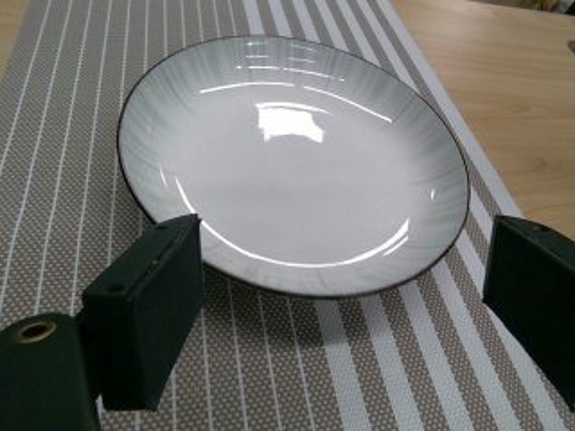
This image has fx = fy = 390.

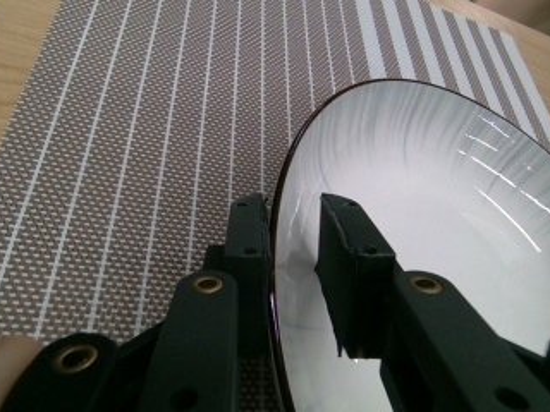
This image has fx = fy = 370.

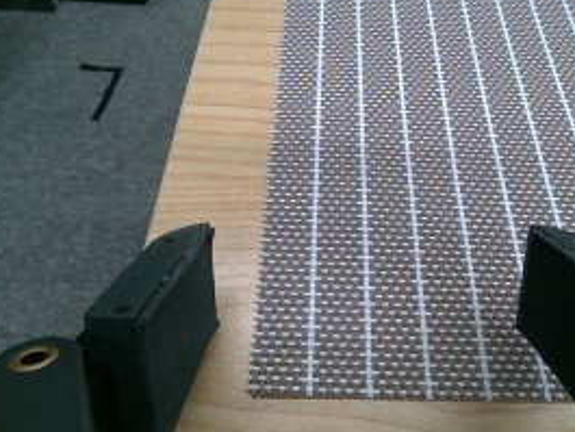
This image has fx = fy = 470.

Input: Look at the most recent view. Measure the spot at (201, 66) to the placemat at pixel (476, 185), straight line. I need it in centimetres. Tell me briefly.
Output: That's roughly 9.3 centimeters.
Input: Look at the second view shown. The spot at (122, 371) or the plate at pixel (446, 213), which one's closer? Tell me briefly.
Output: The spot at (122, 371), I think.
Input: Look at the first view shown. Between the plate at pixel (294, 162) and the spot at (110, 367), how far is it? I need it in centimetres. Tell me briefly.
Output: The distance is about 17.7 centimeters.
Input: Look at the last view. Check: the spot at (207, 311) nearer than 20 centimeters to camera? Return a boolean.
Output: True
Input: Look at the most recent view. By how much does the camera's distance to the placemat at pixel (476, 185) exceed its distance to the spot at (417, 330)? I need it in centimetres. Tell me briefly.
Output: Close to 2.0 centimeters.
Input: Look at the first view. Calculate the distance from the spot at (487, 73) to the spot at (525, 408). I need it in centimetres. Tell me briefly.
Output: roughly 28.5 centimeters
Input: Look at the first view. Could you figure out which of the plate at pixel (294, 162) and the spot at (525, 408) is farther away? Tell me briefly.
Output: My answer is the plate at pixel (294, 162).
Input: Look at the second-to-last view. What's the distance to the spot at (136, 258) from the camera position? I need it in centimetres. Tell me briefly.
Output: That's 11.5 centimeters.
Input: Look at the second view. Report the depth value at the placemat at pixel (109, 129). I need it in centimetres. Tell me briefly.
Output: Somewhere near 13.1 centimeters.
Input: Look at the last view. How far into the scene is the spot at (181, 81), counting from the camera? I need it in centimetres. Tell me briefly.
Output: Maybe 108.9 centimeters.
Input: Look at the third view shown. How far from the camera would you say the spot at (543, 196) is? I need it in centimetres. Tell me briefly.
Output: Estimated at 12.3 centimeters.
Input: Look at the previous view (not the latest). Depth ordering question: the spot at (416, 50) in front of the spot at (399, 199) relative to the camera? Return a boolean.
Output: False
